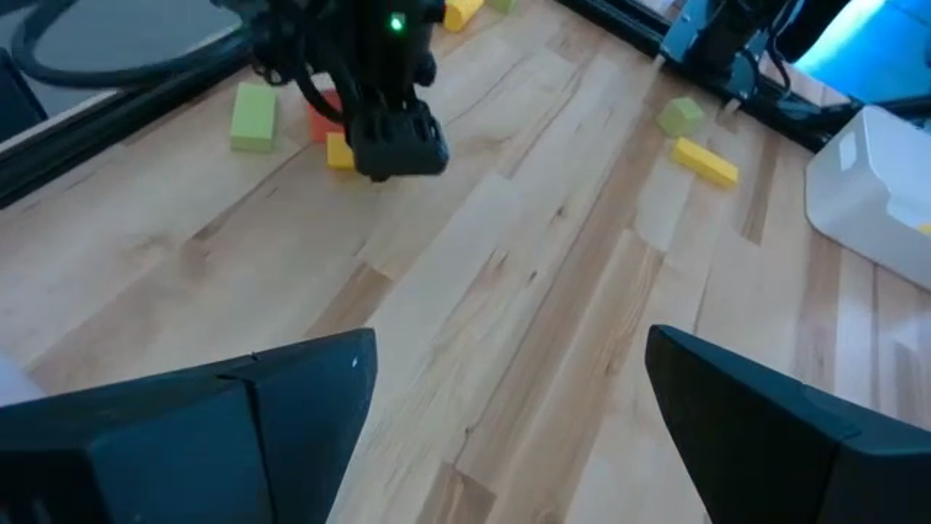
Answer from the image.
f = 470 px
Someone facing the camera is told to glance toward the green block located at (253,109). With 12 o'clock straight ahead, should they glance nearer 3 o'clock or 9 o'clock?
3 o'clock
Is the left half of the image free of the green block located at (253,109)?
No
